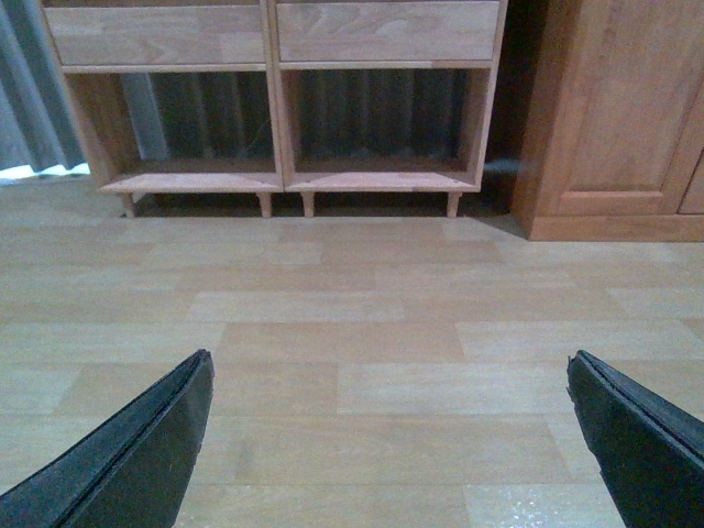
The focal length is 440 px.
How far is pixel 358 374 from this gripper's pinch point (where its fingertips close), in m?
0.735

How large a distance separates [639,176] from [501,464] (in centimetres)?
96.4

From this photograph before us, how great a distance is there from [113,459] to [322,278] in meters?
1.015

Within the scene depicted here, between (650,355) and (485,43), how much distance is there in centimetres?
84.9

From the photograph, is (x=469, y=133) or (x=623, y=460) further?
(x=469, y=133)

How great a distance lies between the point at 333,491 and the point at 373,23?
3.529ft

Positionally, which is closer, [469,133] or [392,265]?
[392,265]

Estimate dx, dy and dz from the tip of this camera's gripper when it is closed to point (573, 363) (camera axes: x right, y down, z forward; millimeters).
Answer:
(43, -1, 0)

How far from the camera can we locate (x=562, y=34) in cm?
105.1

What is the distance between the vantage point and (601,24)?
3.289 feet

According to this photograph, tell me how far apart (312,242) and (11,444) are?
2.588 feet

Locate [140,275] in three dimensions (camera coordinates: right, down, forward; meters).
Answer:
(-0.533, 0.016, 1.096)

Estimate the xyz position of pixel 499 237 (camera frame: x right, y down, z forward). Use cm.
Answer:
(42.8, -9.4, 127.1)

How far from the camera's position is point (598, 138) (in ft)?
3.766

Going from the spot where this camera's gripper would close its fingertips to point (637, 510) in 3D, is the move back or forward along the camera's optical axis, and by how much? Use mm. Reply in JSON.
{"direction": "back", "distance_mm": 20}

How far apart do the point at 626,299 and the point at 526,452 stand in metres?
0.538

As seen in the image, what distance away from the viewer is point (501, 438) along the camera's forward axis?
0.693 metres

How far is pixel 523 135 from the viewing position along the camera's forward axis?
1.290 metres

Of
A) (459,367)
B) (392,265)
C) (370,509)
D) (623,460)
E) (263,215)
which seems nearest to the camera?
(623,460)

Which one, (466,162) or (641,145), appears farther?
(466,162)

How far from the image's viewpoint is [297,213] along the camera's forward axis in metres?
1.407

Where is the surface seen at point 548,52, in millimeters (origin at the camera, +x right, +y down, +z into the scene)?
(505, -561, 1121)

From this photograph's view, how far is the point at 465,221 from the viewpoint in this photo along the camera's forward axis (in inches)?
53.42

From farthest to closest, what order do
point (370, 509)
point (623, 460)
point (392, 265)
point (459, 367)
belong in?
point (392, 265)
point (459, 367)
point (370, 509)
point (623, 460)

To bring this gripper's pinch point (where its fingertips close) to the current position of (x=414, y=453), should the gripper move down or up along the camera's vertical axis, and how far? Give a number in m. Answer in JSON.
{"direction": "down", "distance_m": 0.262}

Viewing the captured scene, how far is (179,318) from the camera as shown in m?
0.951

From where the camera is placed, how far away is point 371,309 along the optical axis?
0.978 metres
